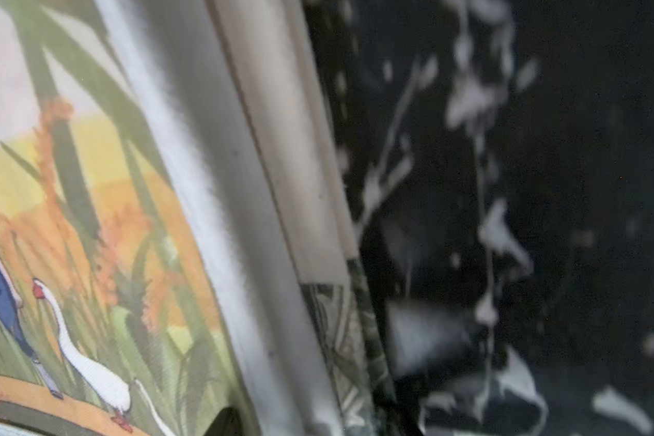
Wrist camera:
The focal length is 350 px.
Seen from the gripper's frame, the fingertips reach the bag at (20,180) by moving 8.8 cm left, 5.3 cm up and 3.4 cm forward.
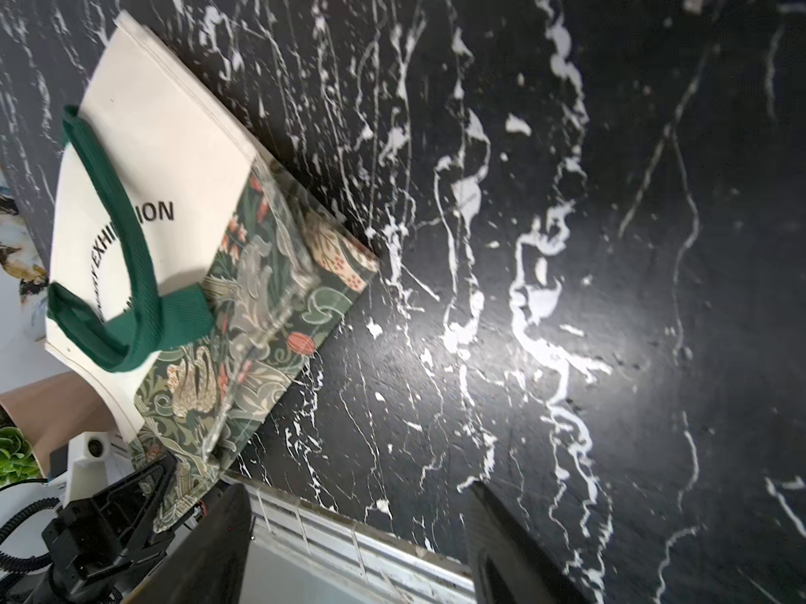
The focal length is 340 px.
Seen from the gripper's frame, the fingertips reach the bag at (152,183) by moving 15.5 cm left, 5.2 cm up and 19.7 cm forward.
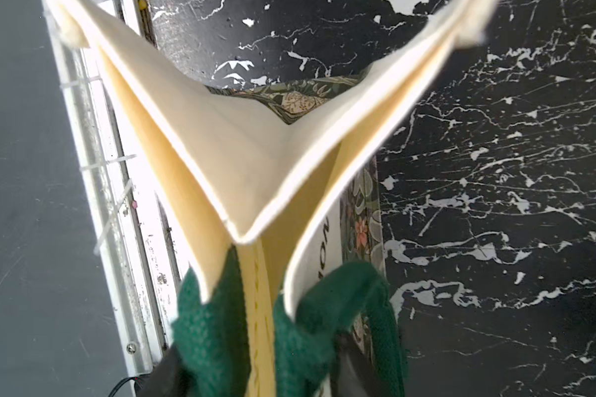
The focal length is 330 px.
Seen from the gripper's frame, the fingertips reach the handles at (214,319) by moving 1.1 cm left, 2.6 cm up and 1.2 cm back.
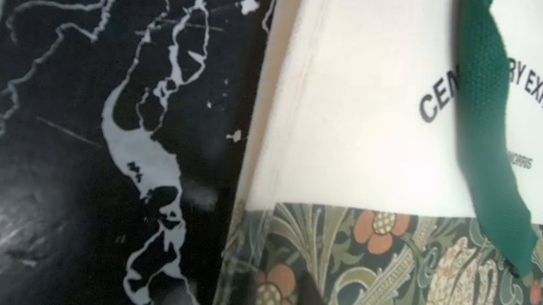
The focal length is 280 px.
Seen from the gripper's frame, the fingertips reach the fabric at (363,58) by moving 3.2 cm right, 6.3 cm up and 4.3 cm forward.
